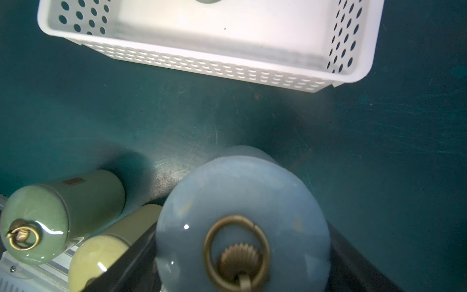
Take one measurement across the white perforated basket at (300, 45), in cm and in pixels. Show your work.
True span ≈ 31.5 cm
Edge pixels: (87, 46), (375, 46)
Span in the image = 375 - 87 = 288 px
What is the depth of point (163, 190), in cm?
25.2
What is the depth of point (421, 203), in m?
0.221
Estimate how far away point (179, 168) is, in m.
0.249
